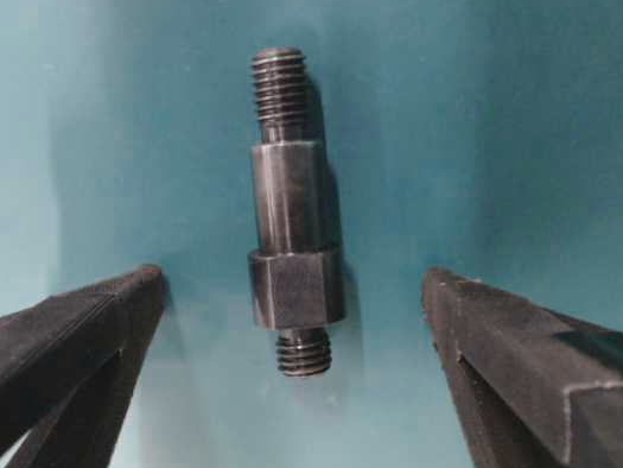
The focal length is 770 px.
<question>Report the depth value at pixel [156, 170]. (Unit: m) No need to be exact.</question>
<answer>That's 0.16 m.</answer>
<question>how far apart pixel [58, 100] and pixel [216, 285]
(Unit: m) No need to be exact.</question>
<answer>Best guess: 0.05 m.</answer>
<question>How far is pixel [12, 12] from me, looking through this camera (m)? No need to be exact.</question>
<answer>It's roughly 0.15 m from the lens.</answer>
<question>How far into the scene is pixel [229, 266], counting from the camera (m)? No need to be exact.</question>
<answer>Looks like 0.16 m.</answer>
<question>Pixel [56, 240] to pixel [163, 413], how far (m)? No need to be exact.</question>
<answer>It comes to 0.04 m.</answer>
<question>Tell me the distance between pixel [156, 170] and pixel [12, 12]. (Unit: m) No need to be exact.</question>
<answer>It's about 0.04 m.</answer>
